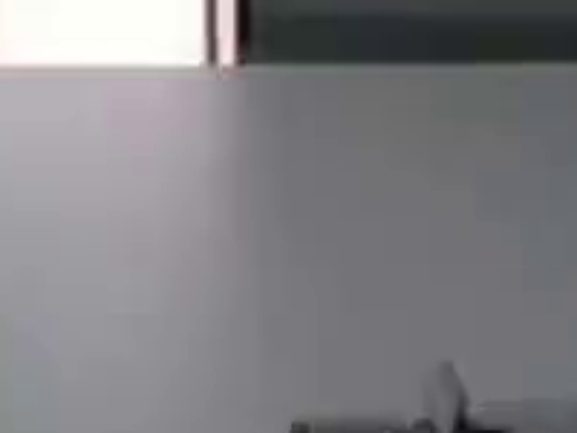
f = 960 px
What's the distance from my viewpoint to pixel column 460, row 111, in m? It's about 0.560 m away.
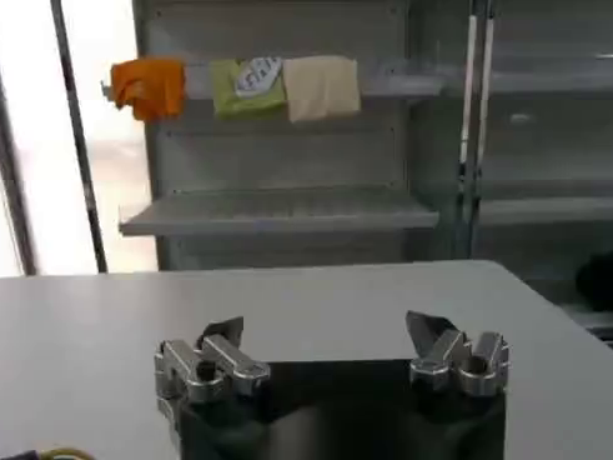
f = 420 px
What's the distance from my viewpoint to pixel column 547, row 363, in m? It's about 0.374 m away.
